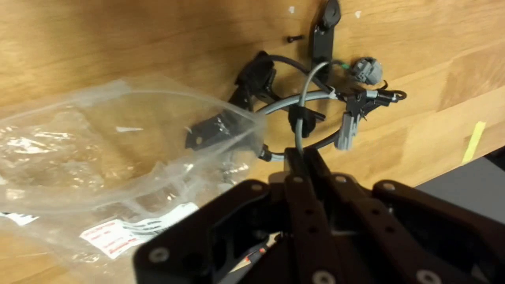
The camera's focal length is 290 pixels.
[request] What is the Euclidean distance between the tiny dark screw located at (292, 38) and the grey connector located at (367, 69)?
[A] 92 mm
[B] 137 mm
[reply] A
